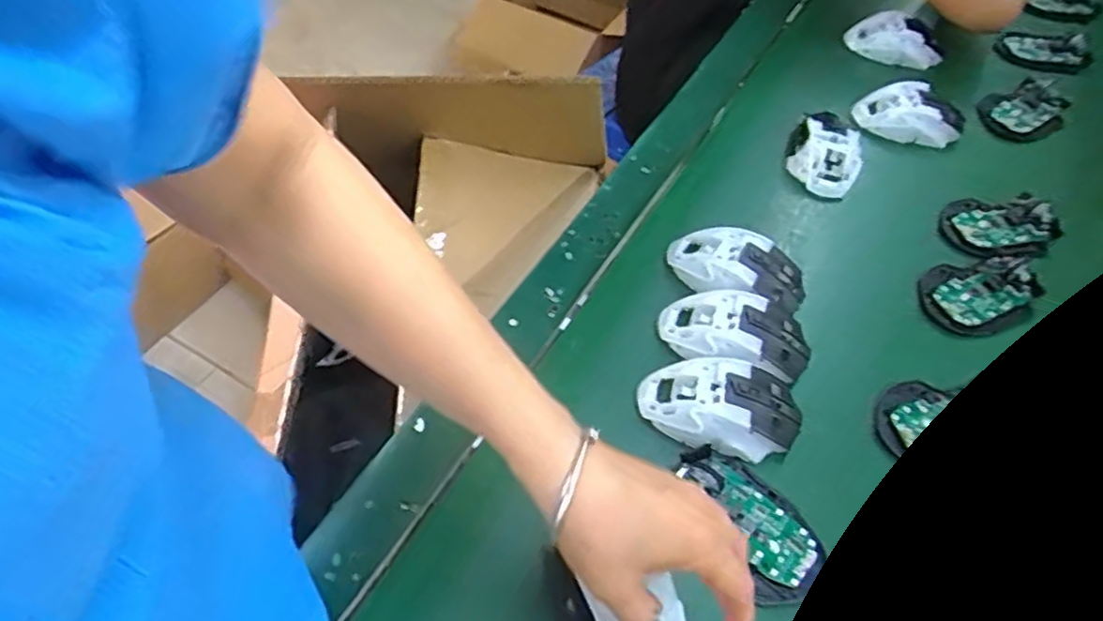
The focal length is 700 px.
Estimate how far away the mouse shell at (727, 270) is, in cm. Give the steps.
Edge pixels: (667, 249), (802, 280)
Physical span ≈ 11.7 cm
Apparent span = sqrt((802 - 667)^2 + (280 - 249)^2) = 139 px
Distance from the camera = focal length * physical span / apparent span = 700 * 11.7 / 139 = 58.9 cm
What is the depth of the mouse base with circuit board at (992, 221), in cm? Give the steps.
Edge pixels: (937, 228), (1060, 224)
Physical span ≈ 11.6 cm
Apparent span = sqrt((1060 - 937)^2 + (228 - 224)^2) = 123 px
Distance from the camera = focal length * physical span / apparent span = 700 * 11.6 / 123 = 66.0 cm
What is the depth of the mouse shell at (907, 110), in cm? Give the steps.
Edge pixels: (851, 106), (964, 122)
Physical span ≈ 12.1 cm
Apparent span = sqrt((964 - 851)^2 + (122 - 106)^2) = 114 px
Distance from the camera = focal length * physical span / apparent span = 700 * 12.1 / 114 = 74.3 cm
